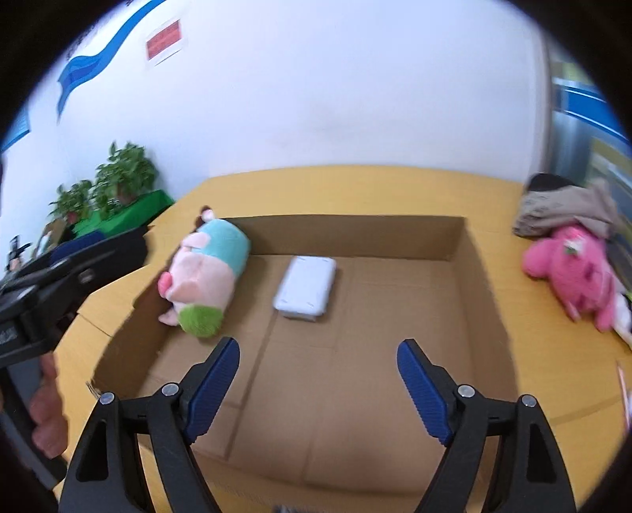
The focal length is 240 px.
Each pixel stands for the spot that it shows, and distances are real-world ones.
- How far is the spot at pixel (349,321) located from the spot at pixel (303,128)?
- Roughly 0.740 m
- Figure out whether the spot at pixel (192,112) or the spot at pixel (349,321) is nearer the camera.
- The spot at pixel (349,321)
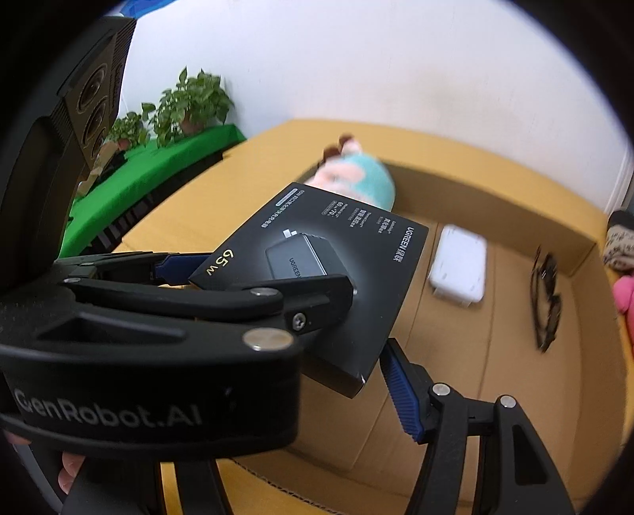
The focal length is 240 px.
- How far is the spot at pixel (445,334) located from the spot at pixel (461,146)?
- Roughly 0.675 m
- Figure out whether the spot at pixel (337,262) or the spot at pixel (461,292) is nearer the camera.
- The spot at pixel (337,262)
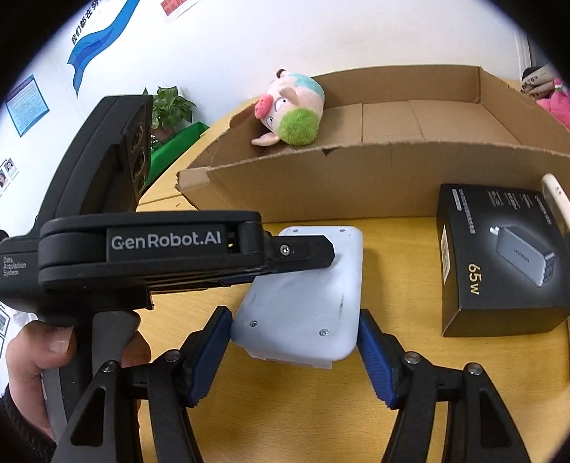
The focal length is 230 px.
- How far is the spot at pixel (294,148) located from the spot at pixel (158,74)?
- Roughly 1.278 m
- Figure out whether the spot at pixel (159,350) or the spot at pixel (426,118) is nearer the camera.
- The spot at pixel (159,350)
